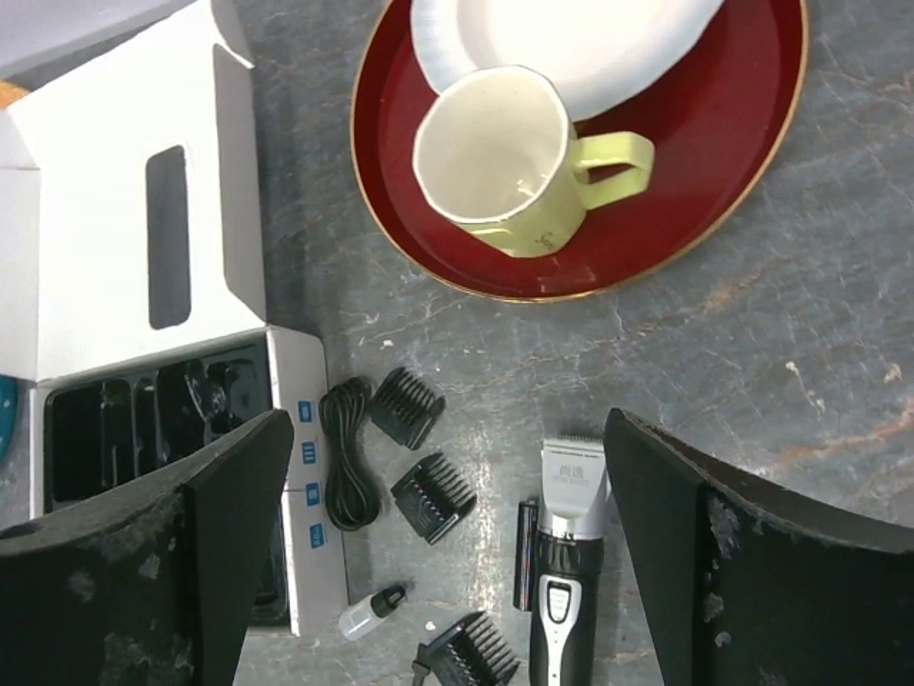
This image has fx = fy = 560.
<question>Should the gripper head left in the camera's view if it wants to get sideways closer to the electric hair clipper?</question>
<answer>no</answer>
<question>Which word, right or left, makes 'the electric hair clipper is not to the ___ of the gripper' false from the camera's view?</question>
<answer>right</answer>
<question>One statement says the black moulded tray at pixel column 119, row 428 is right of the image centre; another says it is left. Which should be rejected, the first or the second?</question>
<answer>the first</answer>
